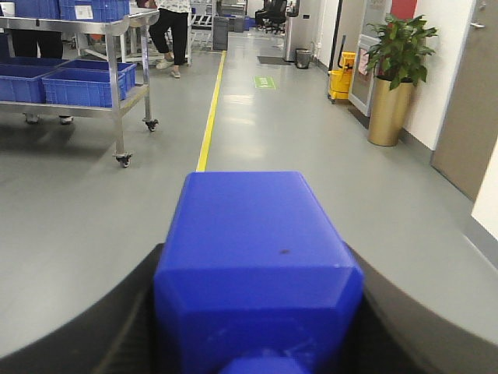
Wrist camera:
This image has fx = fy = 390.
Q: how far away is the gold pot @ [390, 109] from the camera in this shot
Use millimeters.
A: 3072
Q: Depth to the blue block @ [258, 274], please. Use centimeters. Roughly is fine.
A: 9
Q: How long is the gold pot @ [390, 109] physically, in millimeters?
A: 458
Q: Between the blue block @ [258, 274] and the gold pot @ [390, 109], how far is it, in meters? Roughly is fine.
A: 3.23
